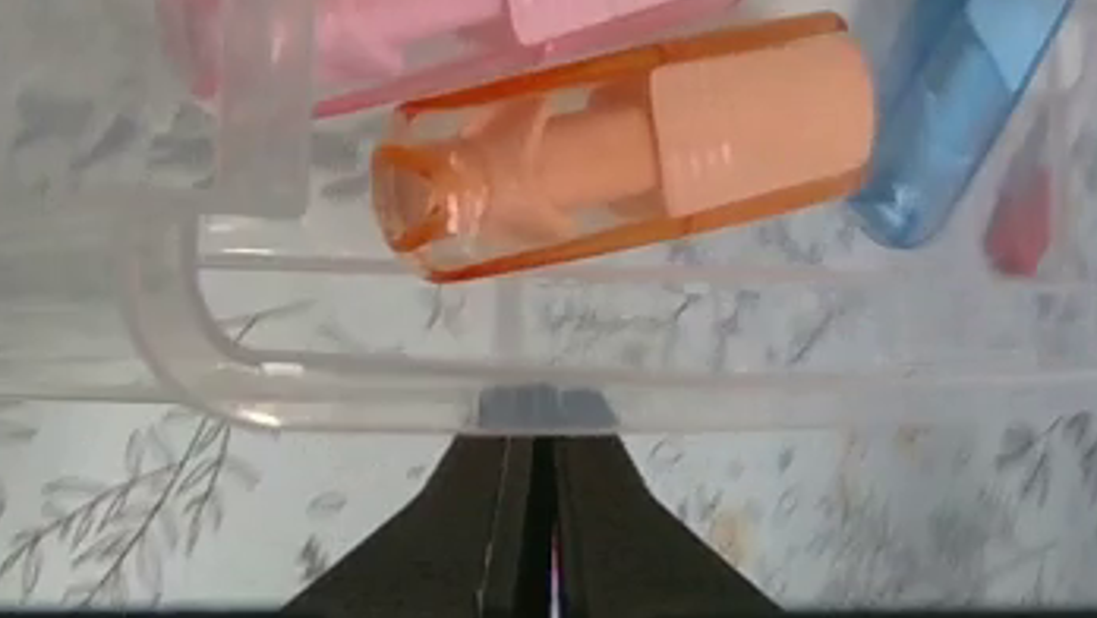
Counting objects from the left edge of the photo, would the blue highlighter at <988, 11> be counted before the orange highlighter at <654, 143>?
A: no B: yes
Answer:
A
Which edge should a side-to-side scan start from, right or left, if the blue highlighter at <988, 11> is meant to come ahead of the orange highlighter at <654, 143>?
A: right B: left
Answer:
A
